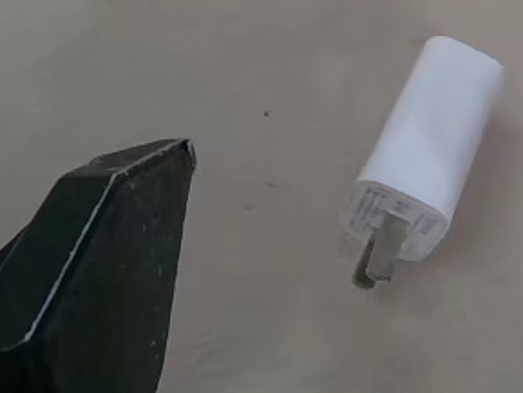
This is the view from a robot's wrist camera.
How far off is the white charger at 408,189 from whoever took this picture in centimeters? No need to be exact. 12 cm
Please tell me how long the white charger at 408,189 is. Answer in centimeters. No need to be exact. 5 cm
